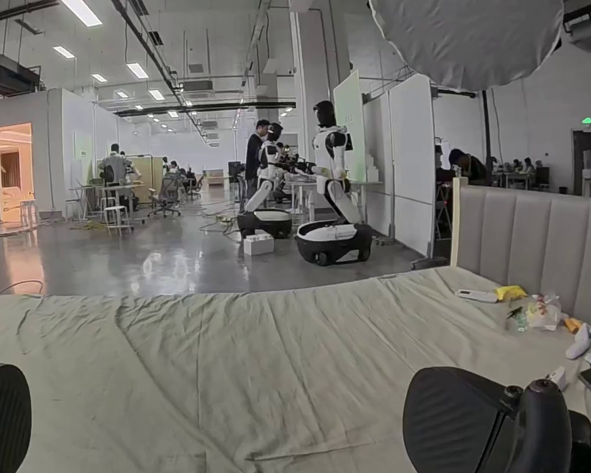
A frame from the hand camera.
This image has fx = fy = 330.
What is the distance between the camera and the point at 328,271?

about 3.01 metres

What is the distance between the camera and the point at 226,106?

about 7.34 metres

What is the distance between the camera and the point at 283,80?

about 7.56 metres

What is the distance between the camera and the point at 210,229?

about 5.06 metres

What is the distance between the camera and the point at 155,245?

about 4.14 metres

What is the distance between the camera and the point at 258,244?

about 3.61 metres

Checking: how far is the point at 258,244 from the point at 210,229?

about 1.73 metres

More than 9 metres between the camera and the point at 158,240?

no

